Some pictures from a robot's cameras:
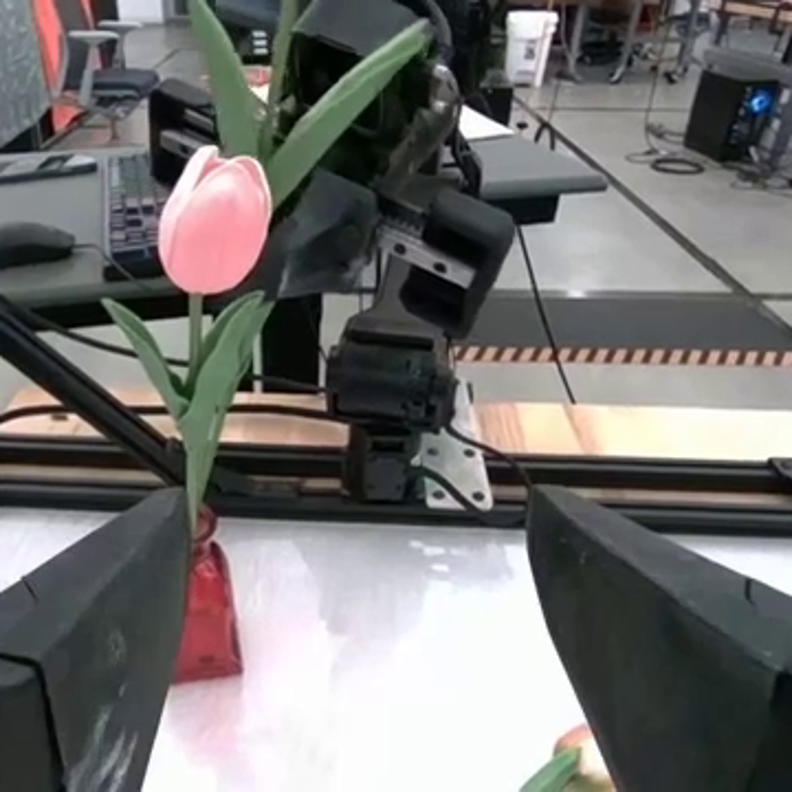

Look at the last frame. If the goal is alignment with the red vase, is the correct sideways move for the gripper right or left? left
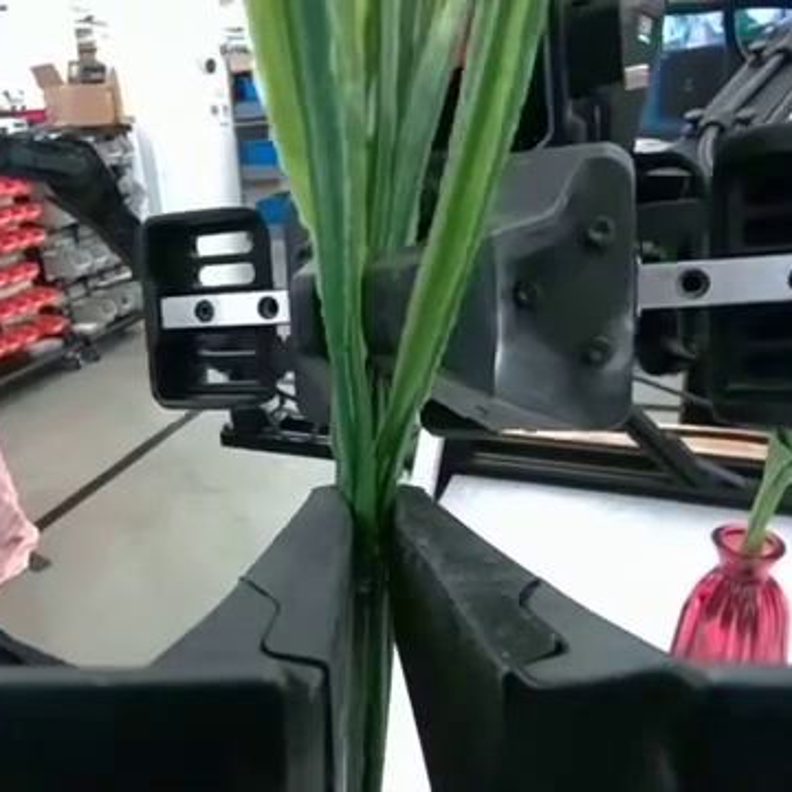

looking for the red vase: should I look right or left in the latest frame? right
